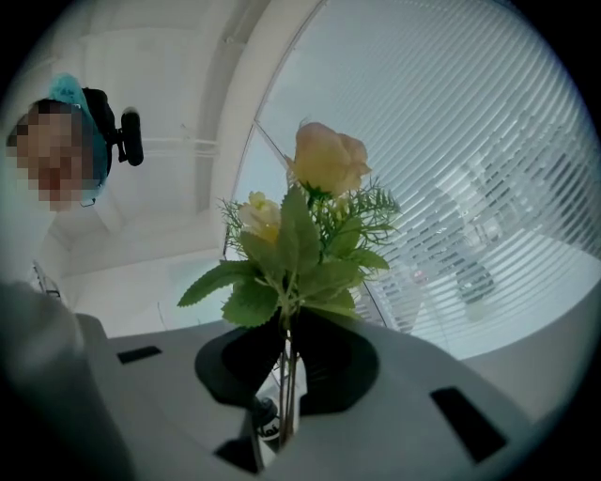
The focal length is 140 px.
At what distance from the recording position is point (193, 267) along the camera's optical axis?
6.082 ft

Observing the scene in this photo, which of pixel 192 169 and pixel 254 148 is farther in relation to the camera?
pixel 192 169

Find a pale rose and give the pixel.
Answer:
(326, 161)

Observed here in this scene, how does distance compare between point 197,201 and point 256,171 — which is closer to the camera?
point 256,171

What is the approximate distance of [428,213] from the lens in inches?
10.78

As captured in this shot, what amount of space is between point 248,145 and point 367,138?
2.899 feet

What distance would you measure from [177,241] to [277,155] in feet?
7.714

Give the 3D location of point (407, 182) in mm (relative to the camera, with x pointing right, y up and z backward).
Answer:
(280, 144, -300)

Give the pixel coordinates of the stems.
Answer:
(286,394)

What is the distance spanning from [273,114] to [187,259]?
7.441 feet

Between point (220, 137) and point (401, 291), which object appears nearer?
point (401, 291)

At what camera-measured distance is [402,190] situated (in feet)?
1.029

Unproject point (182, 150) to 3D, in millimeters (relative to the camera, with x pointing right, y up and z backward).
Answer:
(-1487, 1129, -1343)

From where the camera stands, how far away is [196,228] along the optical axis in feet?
7.232

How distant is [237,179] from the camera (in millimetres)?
1131

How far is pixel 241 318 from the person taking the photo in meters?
0.073

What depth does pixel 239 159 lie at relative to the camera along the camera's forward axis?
3.398 feet

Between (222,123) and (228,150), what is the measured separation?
0.589 metres

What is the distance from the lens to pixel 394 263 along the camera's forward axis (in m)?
0.358
